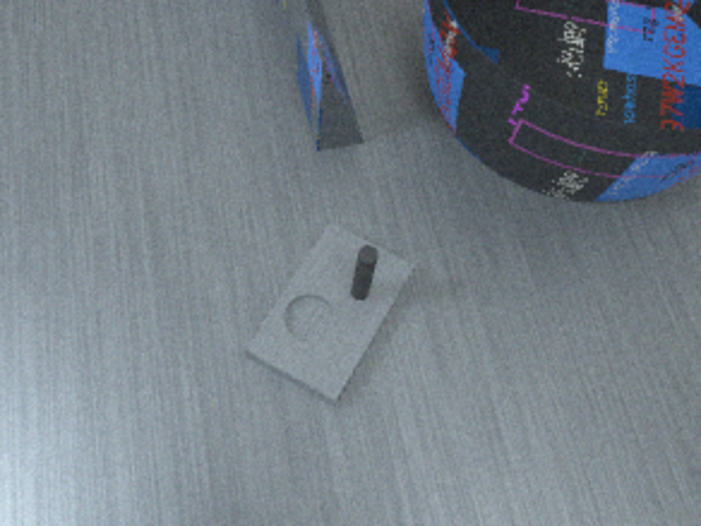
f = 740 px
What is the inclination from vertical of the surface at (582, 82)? 90 deg
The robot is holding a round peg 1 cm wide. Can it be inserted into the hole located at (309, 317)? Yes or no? yes
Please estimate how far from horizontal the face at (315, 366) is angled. 0 deg
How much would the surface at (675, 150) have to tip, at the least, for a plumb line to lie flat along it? 3 deg
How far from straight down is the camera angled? 27 deg
